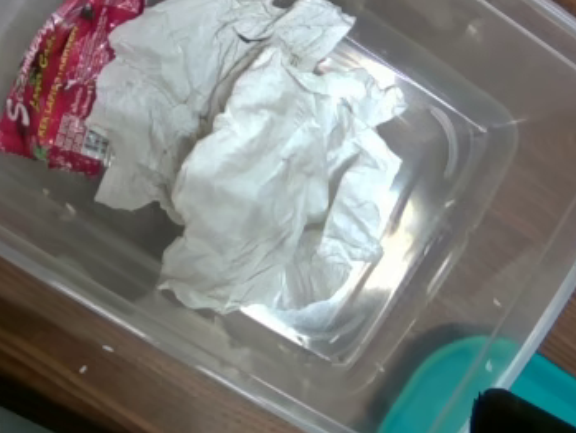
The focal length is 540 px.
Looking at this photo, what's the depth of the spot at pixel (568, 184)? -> About 9.7 in.
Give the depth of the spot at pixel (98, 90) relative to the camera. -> About 9.9 in.
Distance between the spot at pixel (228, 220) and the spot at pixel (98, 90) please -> About 3.5 in.
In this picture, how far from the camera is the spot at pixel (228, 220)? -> About 10.3 in.
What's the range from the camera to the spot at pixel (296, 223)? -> About 10.9 in.
